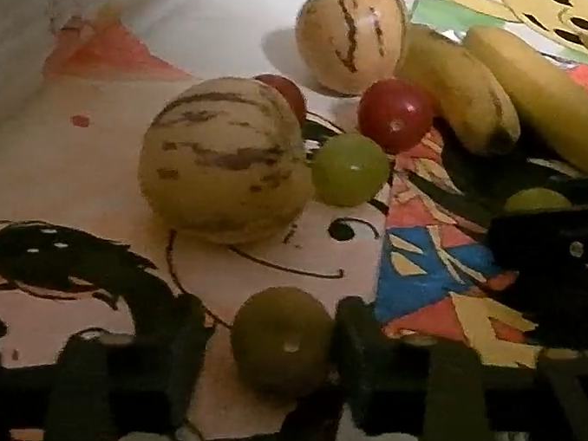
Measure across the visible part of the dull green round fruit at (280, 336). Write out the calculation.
True span ~ 2.8 cm
Edge pixels: (276, 398), (285, 286)
Span in the image = sqrt((285 - 276)**2 + (398 - 286)**2) = 112 px
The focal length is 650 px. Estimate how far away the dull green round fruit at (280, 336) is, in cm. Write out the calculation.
Distance = focal length * true span / span in the image = 650 * 2.8 / 112 = 16.2 cm
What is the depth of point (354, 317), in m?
0.127
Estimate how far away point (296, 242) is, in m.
0.209
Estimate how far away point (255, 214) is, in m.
0.180
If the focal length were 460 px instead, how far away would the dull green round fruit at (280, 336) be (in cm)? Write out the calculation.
Distance = focal length * true span / span in the image = 460 * 2.8 / 112 = 11.5 cm
